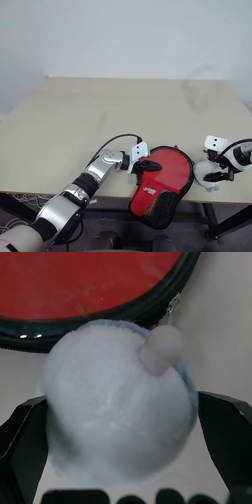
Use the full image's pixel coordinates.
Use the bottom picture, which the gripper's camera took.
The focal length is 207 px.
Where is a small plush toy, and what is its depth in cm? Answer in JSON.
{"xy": [115, 414], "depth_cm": 7.2}
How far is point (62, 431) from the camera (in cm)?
8.2
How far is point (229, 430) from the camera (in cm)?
7.4
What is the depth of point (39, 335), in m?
0.126
